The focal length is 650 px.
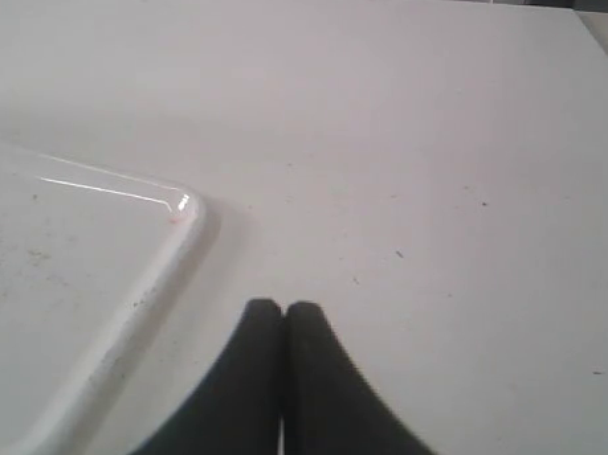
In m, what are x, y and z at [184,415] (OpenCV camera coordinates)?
(-0.014, 0.022, 0.080)

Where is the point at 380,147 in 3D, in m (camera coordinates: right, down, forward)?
(0.054, -0.056, 0.458)

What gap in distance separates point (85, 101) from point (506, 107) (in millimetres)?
325

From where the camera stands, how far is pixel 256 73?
532mm

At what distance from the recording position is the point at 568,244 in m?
0.392

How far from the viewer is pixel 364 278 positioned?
35.8 cm

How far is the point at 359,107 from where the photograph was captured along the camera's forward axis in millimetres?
500

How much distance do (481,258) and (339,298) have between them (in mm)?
90

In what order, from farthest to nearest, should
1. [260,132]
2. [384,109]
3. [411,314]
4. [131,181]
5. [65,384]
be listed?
[384,109]
[260,132]
[131,181]
[411,314]
[65,384]

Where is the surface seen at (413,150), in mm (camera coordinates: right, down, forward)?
(77, -55, 459)

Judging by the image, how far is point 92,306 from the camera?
32.7cm

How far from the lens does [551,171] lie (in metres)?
0.451

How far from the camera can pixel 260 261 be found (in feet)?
1.187

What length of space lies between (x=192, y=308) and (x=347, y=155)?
0.559ft

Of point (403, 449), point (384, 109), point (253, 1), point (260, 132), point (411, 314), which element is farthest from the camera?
point (253, 1)

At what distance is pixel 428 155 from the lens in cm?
45.5

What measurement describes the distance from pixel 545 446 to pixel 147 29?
0.470 meters

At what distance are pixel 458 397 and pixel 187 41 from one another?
1.307 feet

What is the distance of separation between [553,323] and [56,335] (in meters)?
0.246

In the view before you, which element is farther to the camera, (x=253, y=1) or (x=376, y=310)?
(x=253, y=1)

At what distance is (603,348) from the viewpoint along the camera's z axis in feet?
1.095

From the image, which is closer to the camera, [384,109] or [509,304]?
[509,304]

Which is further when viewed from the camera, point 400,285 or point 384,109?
point 384,109
